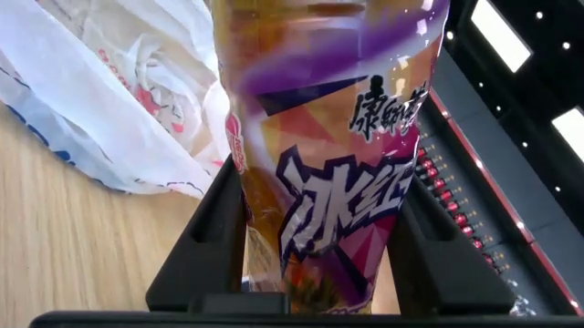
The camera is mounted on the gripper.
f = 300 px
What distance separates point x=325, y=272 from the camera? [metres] The depth is 0.092 metres.
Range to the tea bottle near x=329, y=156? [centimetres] Roughly 7.1 centimetres.
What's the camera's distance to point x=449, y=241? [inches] I'd say 3.1 inches.
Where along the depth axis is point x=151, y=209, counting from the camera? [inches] Point x=151, y=209 sits about 10.4 inches away.
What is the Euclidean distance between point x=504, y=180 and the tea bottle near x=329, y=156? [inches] 99.1 inches
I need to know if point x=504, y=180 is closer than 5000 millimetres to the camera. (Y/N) Y
